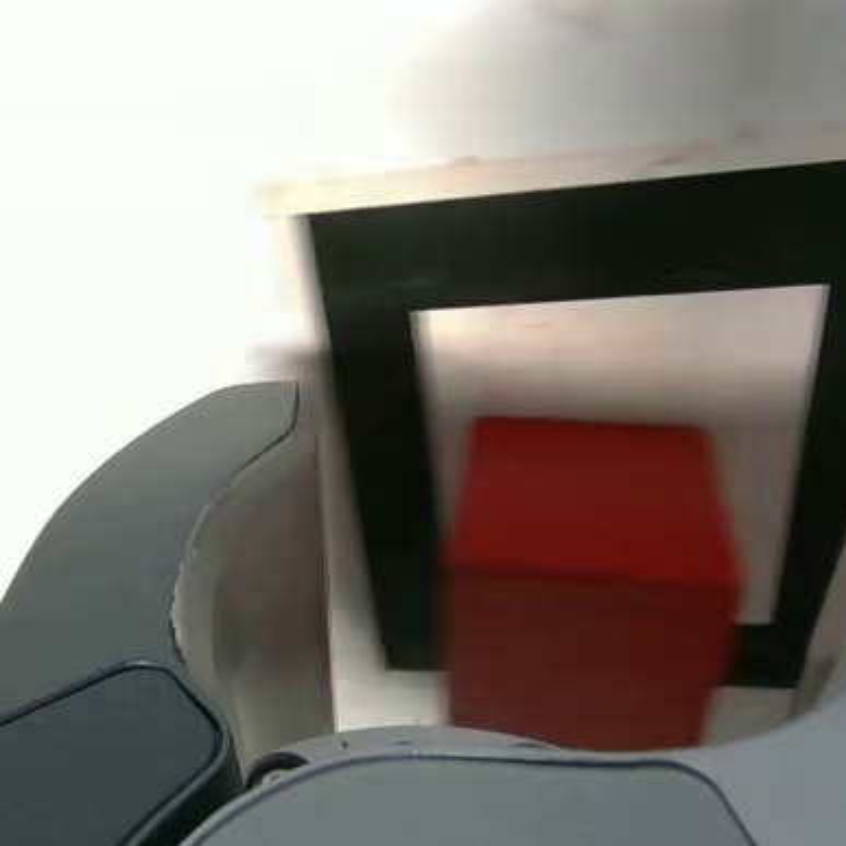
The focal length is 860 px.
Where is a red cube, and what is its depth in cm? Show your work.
Pixel: (593, 578)
Edges: (447, 577), (738, 593)
Apparent size = sqrt((738 - 447)^2 + (593 - 577)^2) = 291 px
True size ≈ 3.9 cm
Depth = focal length * true size / apparent size = 860 * 3.9 / 291 = 11.5 cm
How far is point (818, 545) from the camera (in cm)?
15.2
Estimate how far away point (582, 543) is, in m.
0.121
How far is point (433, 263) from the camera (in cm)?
13.9
